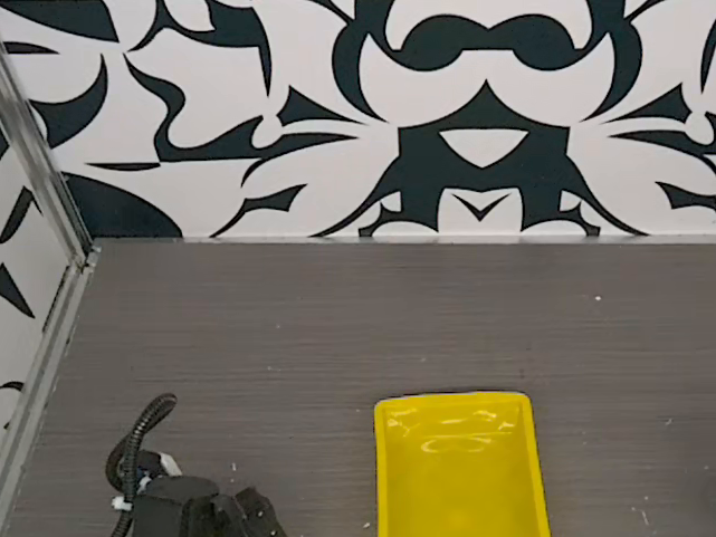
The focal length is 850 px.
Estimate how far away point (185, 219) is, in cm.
125.4
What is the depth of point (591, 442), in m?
1.030
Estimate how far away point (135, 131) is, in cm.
114.1
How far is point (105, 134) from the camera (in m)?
1.142
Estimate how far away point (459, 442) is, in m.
1.031
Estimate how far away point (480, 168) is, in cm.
118.8
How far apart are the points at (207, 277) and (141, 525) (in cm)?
69.9
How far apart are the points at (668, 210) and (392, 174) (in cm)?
40.7
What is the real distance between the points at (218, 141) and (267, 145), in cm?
6.6
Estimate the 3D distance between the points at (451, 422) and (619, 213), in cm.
44.0
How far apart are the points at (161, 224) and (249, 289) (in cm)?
16.3
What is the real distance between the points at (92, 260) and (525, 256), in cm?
64.2
